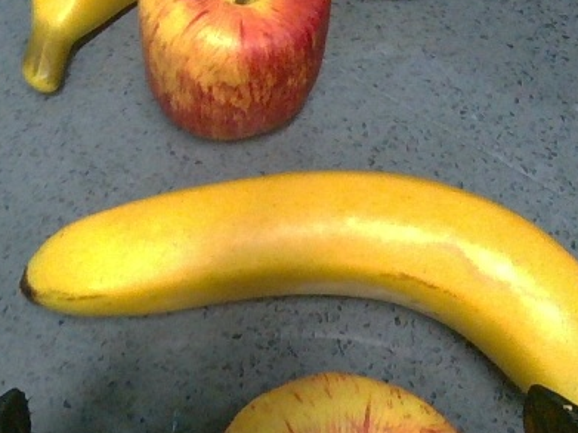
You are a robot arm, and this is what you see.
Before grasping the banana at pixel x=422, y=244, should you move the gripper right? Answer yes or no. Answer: Yes.
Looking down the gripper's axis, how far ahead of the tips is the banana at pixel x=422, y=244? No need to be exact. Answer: 7 cm.
